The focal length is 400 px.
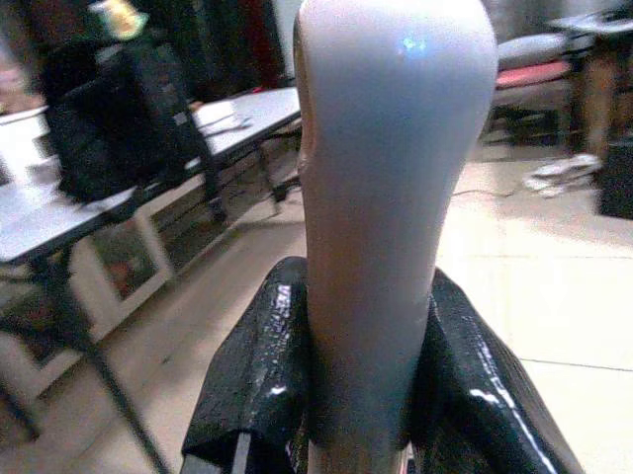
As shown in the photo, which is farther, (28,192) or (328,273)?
(28,192)

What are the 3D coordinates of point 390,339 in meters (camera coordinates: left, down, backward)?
(-0.011, 0.015, -0.059)

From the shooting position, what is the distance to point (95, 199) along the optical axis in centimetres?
68.7

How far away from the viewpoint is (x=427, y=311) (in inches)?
2.49

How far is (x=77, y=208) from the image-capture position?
2.239ft

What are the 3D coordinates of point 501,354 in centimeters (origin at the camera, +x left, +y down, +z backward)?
(-2.8, 1.8, -6.0)

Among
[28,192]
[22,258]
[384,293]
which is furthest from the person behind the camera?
[28,192]

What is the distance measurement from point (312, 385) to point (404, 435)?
0.066 ft

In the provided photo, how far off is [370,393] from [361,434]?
0.01 metres

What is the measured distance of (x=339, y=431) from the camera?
0.07 metres

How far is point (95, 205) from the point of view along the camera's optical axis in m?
0.68

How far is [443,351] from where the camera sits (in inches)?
2.41

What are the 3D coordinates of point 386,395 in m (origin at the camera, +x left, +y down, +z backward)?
(-0.011, 0.026, -0.065)

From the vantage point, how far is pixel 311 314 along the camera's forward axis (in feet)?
0.21

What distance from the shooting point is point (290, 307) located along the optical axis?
0.07m

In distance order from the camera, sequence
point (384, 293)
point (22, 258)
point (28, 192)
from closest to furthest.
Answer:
point (384, 293) → point (22, 258) → point (28, 192)

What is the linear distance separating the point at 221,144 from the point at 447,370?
0.96m

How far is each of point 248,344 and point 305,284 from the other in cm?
1.4

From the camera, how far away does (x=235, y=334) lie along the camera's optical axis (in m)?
0.07

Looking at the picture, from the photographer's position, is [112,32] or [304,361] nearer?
[304,361]

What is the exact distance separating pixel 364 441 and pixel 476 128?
0.182 ft

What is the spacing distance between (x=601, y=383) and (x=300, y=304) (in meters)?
1.09

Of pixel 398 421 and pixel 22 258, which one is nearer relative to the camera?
pixel 398 421
